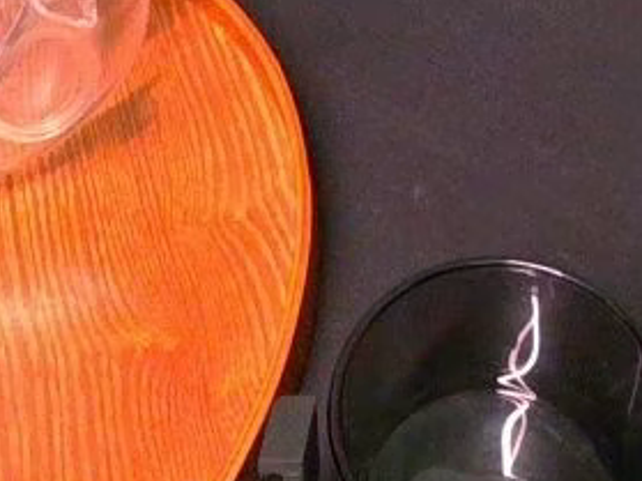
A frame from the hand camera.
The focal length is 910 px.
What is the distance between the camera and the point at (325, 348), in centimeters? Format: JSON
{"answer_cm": 25}
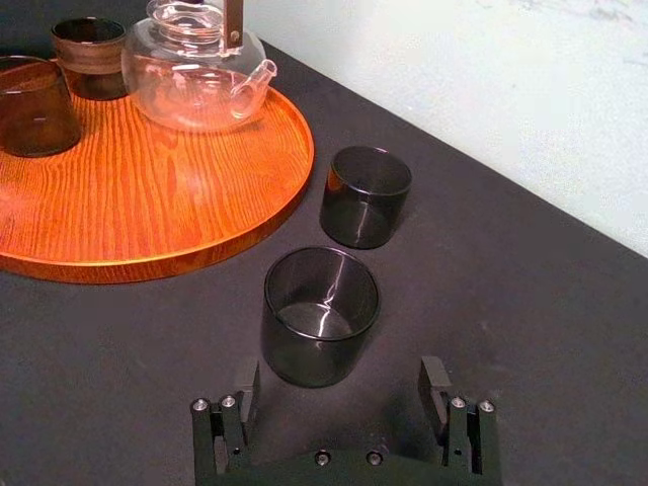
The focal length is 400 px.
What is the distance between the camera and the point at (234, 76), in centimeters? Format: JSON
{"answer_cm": 36}
